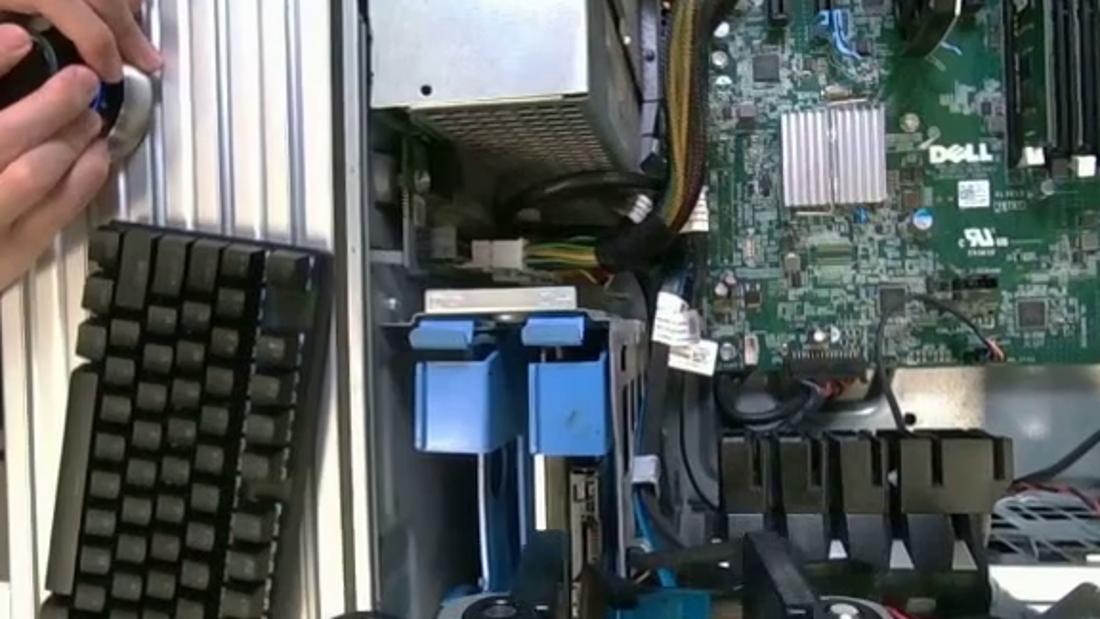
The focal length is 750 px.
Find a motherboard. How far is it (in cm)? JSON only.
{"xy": [995, 157], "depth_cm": 32.7}
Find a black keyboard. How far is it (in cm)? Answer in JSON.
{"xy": [203, 339], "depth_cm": 37.1}
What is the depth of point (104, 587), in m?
0.380
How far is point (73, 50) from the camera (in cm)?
36.5
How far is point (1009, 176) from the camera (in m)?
0.327
